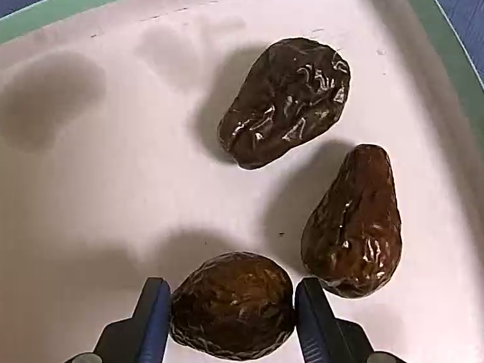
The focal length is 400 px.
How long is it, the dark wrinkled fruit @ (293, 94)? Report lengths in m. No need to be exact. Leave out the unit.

0.05

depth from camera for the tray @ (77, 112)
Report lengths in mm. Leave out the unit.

167

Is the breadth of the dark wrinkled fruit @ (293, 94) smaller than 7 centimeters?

yes

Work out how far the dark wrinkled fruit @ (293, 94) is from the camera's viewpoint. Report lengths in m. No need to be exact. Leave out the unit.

0.13

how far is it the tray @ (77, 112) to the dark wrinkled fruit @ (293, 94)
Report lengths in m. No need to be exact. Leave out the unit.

0.10

